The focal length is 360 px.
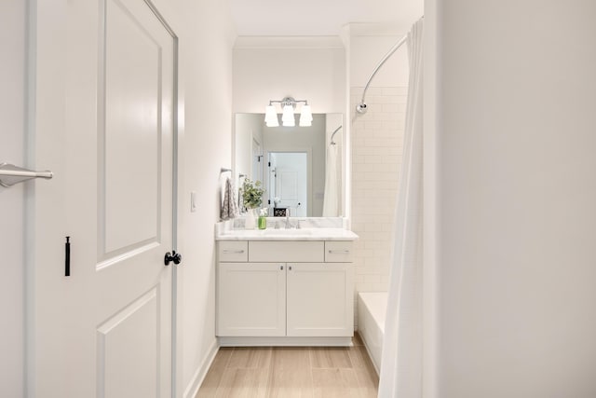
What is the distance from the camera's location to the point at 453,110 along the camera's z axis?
1141 mm

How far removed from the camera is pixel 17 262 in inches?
28.6

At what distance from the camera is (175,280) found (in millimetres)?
1717

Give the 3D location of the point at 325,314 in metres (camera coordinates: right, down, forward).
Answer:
(0.21, 0.89, 2.75)

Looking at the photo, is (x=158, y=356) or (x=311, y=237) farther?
(x=311, y=237)

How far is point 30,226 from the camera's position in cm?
75

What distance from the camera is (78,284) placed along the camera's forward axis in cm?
95

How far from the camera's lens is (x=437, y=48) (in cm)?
114

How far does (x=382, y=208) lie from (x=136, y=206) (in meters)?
2.31

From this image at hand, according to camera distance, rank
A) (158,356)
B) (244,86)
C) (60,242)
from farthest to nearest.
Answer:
1. (244,86)
2. (158,356)
3. (60,242)

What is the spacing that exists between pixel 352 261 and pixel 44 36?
7.80 feet

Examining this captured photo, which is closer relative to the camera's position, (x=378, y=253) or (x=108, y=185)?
(x=108, y=185)

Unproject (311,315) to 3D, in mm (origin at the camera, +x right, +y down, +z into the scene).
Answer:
(104, 900, 2756)

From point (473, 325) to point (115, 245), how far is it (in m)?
1.20

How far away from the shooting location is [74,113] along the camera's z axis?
0.96m

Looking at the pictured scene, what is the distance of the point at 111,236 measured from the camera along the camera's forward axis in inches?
45.4

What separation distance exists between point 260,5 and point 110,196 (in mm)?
2267

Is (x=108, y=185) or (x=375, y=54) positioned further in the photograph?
(x=375, y=54)

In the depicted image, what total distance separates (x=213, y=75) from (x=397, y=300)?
2.00 metres

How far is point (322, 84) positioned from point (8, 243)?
306 cm

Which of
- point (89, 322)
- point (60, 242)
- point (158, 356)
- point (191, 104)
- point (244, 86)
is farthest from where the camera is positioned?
point (244, 86)

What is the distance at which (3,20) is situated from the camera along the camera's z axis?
0.69 m

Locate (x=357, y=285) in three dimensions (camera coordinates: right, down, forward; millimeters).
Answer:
(528, 774, 3184)
